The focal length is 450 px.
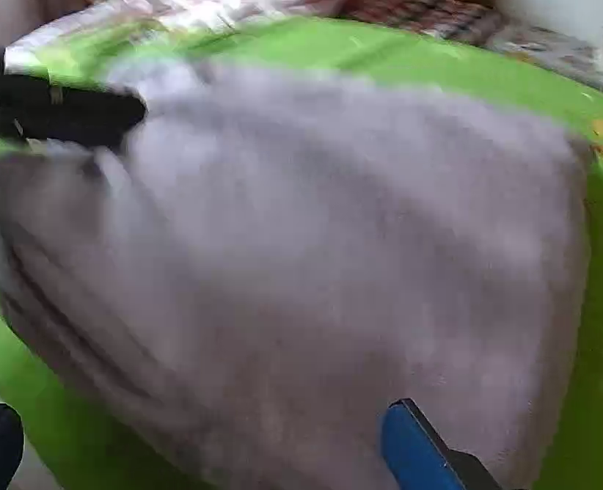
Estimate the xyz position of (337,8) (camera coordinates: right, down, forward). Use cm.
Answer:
(12.9, -65.8, 114.8)

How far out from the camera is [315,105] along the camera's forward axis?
235 mm

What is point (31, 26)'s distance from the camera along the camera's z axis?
71.82 inches

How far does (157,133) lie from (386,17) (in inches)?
48.18

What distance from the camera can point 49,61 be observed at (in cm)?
53.1

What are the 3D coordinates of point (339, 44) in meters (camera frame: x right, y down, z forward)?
(0.052, -0.230, 0.489)

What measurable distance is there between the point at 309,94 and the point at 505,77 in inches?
11.31

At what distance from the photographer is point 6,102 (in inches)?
5.39

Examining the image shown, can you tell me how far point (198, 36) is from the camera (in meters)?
0.558

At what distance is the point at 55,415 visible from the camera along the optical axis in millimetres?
159

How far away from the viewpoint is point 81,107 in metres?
0.162

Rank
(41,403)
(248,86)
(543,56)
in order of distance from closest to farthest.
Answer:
1. (41,403)
2. (248,86)
3. (543,56)

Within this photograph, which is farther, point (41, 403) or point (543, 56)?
point (543, 56)

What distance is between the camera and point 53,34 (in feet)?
3.650

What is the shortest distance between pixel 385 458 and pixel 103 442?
4.36 inches

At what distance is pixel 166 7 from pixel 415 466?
5.287 feet

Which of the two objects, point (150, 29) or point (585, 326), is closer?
point (585, 326)

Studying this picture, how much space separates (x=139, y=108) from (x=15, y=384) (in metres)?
0.138

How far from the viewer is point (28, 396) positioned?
0.542ft

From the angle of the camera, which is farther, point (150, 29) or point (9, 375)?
point (150, 29)

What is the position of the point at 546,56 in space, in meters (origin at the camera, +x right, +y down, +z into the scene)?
(0.727, -0.539, 1.082)

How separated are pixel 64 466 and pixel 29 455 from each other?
0.019 m

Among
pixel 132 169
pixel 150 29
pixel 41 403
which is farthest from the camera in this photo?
pixel 150 29
